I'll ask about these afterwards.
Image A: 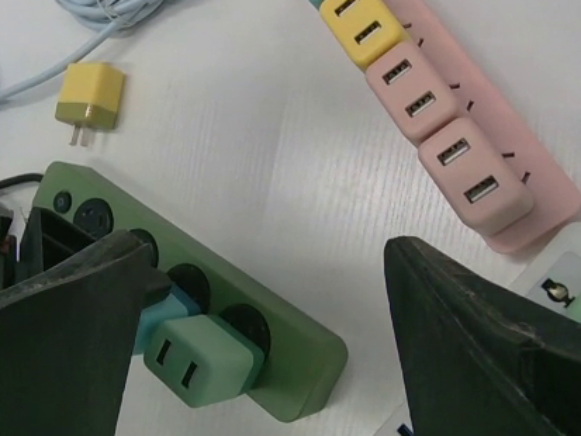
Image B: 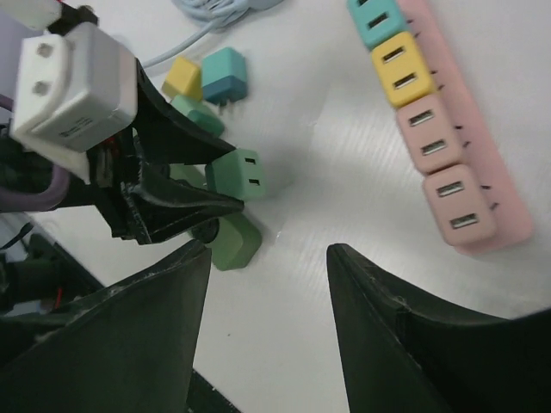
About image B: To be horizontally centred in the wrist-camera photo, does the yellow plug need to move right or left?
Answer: Left.
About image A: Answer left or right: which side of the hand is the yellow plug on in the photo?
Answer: Left.
